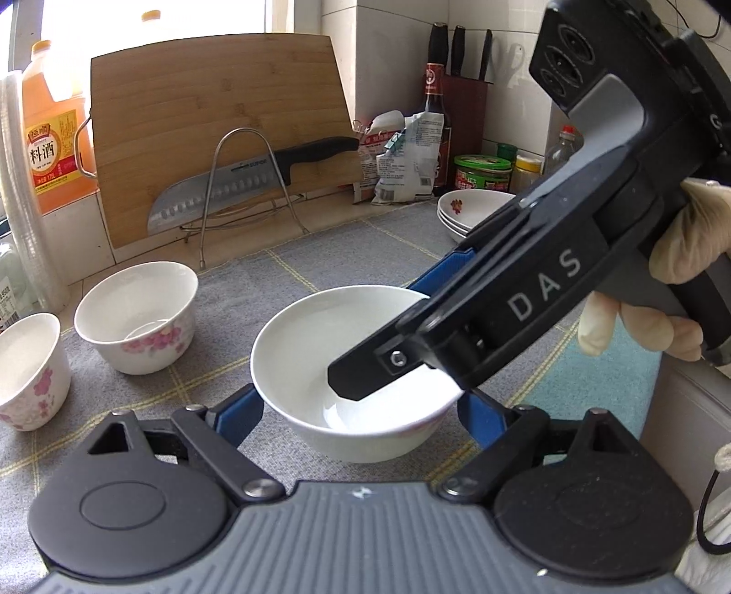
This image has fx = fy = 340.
1. How far are the surface at <473, 46> and the surface at <243, 416> from each other? Don't use digits.
twenty-nine inches
2. How far into the scene is the surface at <327, 125>, counting from the camera? Don't use digits.
seventeen inches
3. What's the z-distance of the surface at <558, 374> from the camera? Don't use digits.
nine inches
